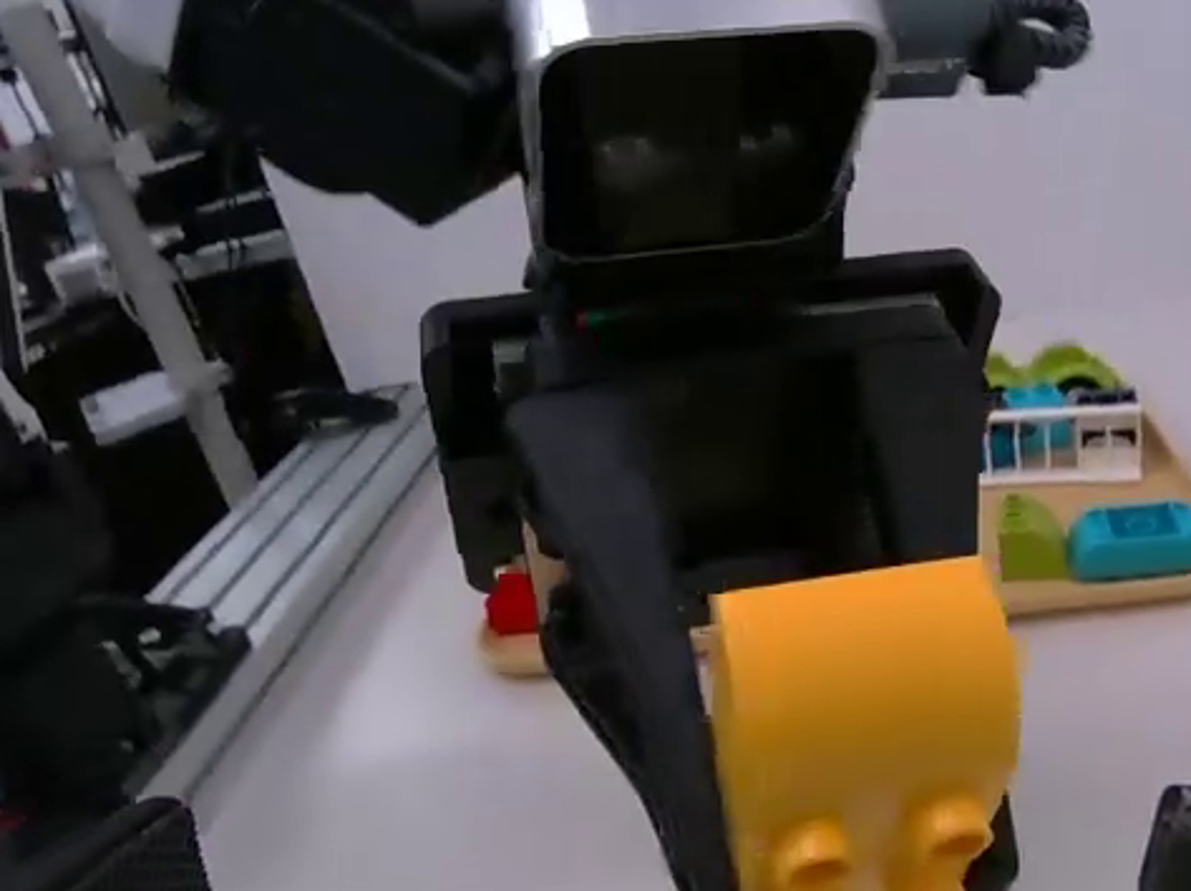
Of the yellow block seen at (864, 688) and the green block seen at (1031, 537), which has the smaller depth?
the yellow block
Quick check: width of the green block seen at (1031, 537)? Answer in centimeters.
3.3 centimeters
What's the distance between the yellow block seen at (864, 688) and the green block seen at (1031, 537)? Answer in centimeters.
39.1 centimeters
